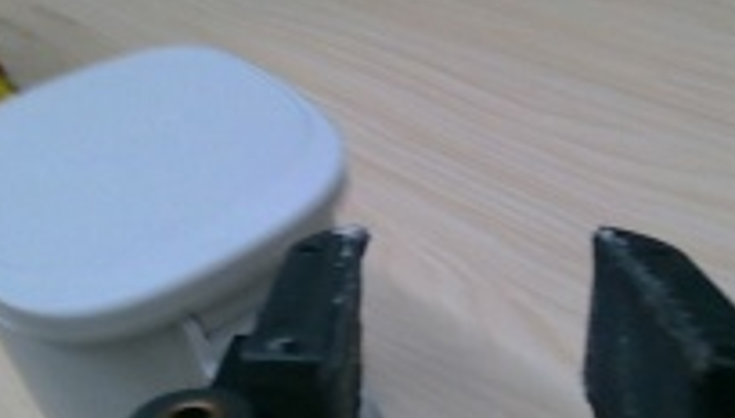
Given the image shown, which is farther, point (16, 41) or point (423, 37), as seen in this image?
point (16, 41)

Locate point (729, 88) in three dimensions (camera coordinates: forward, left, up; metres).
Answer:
(0.361, -0.170, 0.056)

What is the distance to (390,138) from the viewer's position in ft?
1.177

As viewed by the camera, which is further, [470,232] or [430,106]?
[430,106]

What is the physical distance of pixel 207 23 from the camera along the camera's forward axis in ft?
1.568

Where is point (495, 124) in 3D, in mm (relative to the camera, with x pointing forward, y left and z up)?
(358, -59, 39)

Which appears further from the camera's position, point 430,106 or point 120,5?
point 120,5

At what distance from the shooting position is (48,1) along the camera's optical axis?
532mm

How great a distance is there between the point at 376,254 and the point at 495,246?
0.045 meters

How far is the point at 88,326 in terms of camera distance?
0.140 m

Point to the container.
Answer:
[131, 185]

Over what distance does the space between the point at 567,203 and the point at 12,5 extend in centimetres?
41.2

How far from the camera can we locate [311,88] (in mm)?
403

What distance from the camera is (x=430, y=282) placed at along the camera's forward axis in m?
0.282

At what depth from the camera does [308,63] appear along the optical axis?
424mm

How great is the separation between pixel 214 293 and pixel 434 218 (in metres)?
0.174

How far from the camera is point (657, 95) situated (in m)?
0.364

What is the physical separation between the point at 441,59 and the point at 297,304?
1.137 ft
